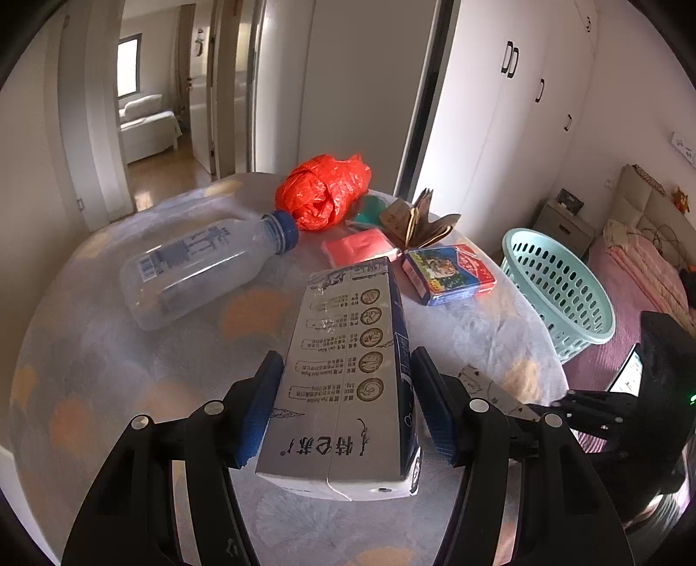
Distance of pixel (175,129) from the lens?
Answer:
It's 233.9 cm away.
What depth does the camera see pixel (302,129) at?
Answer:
Pixel (302,129) sits about 88.2 cm away.
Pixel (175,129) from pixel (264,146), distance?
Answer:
Somewhere around 271.4 cm.
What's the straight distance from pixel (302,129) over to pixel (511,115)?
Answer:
roughly 78.4 cm
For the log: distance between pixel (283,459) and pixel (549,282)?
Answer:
Approximately 59.5 cm.
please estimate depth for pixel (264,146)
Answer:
Around 86.6 cm.
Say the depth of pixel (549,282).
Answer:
Maybe 45.5 cm.
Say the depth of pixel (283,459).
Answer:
The camera is 7.9 cm from pixel (283,459).
